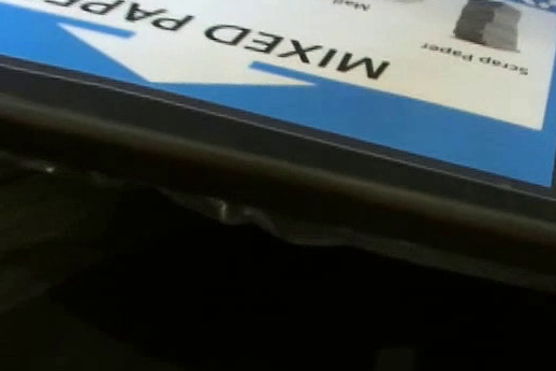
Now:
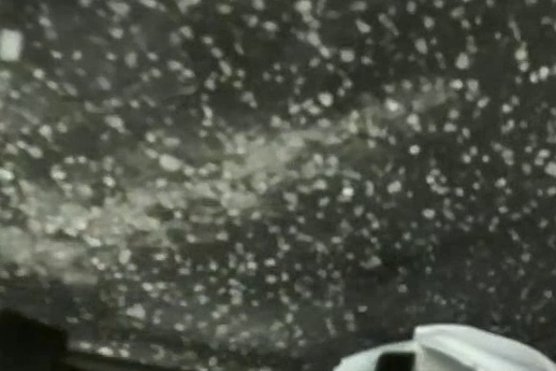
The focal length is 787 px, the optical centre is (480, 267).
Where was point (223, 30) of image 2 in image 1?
out of view
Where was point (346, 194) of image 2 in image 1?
out of view
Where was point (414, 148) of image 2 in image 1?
out of view
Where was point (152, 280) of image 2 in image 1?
out of view
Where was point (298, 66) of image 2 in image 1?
out of view
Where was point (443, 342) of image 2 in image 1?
out of view
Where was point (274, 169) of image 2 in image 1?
out of view
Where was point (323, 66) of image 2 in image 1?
out of view
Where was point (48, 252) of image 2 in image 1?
out of view
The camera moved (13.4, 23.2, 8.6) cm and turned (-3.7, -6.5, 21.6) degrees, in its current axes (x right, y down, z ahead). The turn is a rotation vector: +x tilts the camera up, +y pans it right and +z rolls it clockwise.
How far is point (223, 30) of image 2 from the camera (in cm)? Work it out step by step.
In image 1: out of view, so can't triangulate
Depth ≈ 12.1 cm
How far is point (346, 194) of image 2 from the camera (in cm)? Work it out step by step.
In image 1: out of view, so can't triangulate
Depth ≈ 14.1 cm
